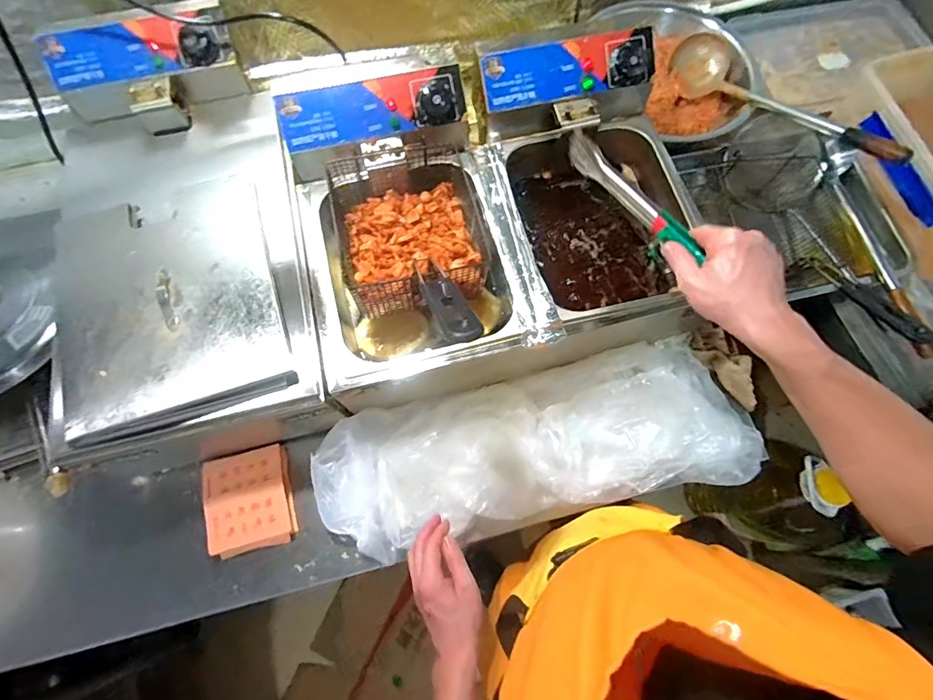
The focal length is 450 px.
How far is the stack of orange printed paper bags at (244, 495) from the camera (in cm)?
71.9
